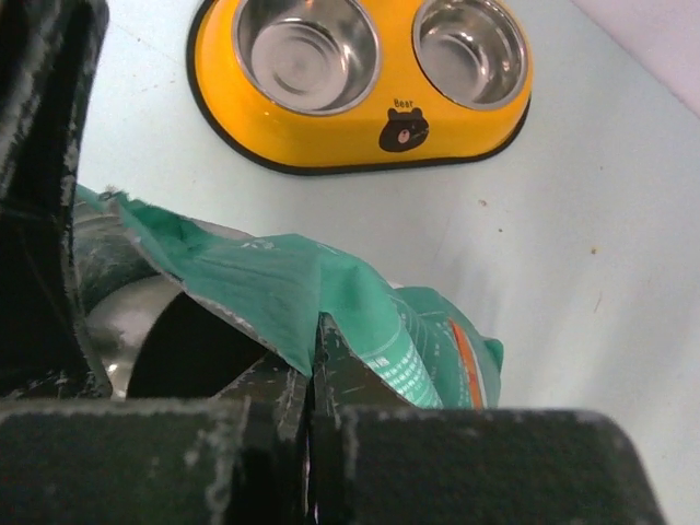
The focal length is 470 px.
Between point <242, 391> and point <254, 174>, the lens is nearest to point <242, 391>.
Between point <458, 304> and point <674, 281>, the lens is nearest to point <458, 304>.
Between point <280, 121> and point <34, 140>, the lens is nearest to point <34, 140>.
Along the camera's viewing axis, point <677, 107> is 64 cm out.
